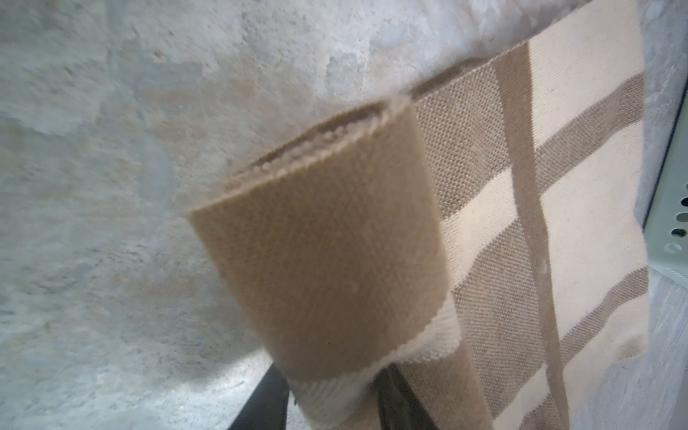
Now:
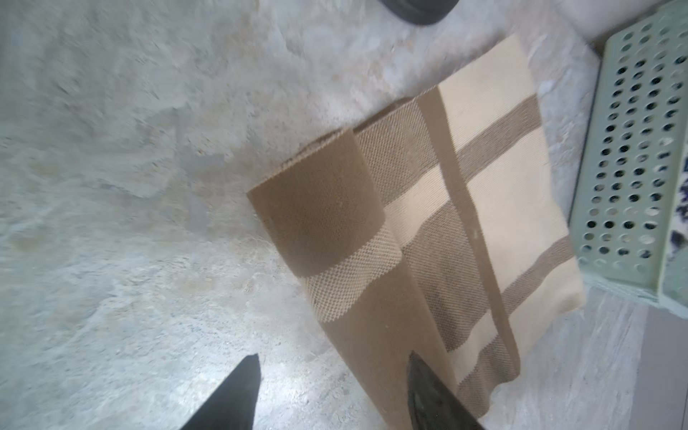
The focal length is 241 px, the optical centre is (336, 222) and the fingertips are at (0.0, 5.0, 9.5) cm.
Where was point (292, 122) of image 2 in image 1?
[319, 17]
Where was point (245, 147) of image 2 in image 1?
[239, 54]
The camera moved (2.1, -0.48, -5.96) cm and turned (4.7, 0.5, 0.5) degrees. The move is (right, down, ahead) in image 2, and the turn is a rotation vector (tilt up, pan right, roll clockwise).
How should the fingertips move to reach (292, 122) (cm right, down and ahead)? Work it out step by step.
Same point in image 1: (319, 17)
Lens distortion: small
Without the rotation = (319, 17) rotated by (-4.7, -0.5, -0.5) degrees = (316, 49)
Disparity in y = 49 - 122 = -73 px
Pixels from centre = 49 - 222 = -173 px
Depth = (focal length * move down - pixels from centre * move ahead) / disparity = (241 * (-0.48) - (-173) * (-5.96)) / (-73) = (-115.68 - 1031.08) / (-73) = -1146.76 / (-73) = 15.7 cm
Right of the camera: about -2.9 cm
Down from the camera: about -6.2 cm
Offset = (right, down, depth) - fingertips = (-2.9, -6.2, 15.7) - (0.0, 5.0, 9.5) = (-2.9, -11.2, 6.2) cm
Between the fingers? no
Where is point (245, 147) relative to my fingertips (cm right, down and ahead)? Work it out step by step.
Same point in image 1: (239, 54)
Lens distortion: small
Without the rotation = (239, 54) rotated by (-4.7, -0.5, -0.5) degrees = (240, 82)
Disparity in y = 82 - 147 = -65 px
Pixels from centre = 82 - 222 = -140 px
Depth = (focal length * move down - pixels from centre * move ahead) / disparity = (241 * (-0.48) - (-140) * (-5.96)) / (-65) = (-115.68 - 834.4) / (-65) = -950.08 / (-65) = 14.6 cm
Right of the camera: about -5.6 cm
Down from the camera: about -4.3 cm
Offset = (right, down, depth) - fingertips = (-5.6, -4.3, 14.6) - (0.0, 5.0, 9.5) = (-5.6, -9.3, 5.1) cm
Between the fingers? no
